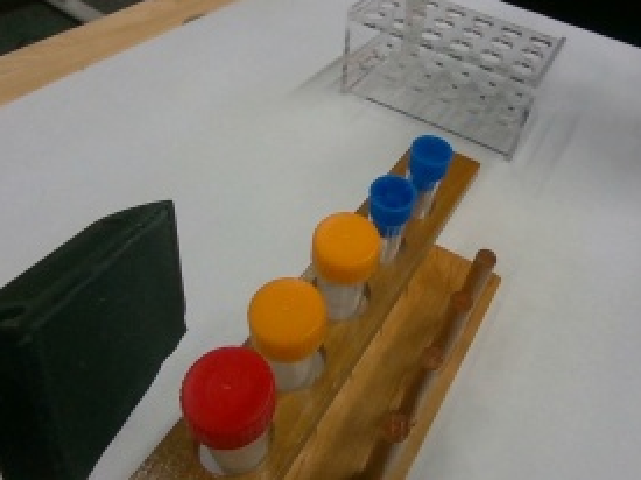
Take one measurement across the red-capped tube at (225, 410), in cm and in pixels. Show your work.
True span ≈ 1.9 cm
Edge pixels: (185, 416), (273, 405)
Apparent span = √((273 − 185)² + (416 − 405)²) = 89 px
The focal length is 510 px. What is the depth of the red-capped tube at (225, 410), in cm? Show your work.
Distance = focal length × true span ÷ apparent span = 510 × 1.9 ÷ 89 = 10.9 cm
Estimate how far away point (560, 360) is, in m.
0.276
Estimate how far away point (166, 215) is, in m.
0.079
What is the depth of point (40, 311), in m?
0.056
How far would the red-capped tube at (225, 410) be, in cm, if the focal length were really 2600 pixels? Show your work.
Distance = focal length × true span ÷ apparent span = 2600 × 1.9 ÷ 89 = 55.5 cm
